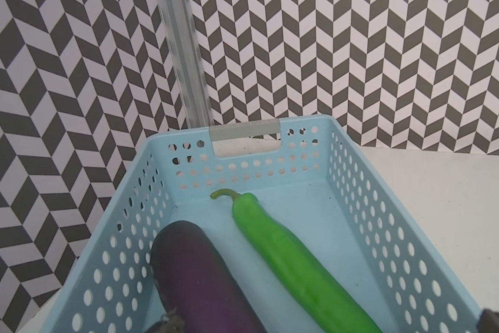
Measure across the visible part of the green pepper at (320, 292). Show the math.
Real size ~ 3.2 cm
Endpoints: (303, 309), (335, 279)
Apparent size = sqrt((335 - 303)**2 + (309 - 279)**2) = 44 px
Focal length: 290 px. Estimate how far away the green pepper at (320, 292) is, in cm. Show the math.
Depth = focal length * real size / apparent size = 290 * 3.2 / 44 = 21.1 cm
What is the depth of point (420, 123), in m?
0.457
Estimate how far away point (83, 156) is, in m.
0.331
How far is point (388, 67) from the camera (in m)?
0.426
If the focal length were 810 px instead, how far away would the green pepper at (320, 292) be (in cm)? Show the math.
Depth = focal length * real size / apparent size = 810 * 3.2 / 44 = 58.9 cm
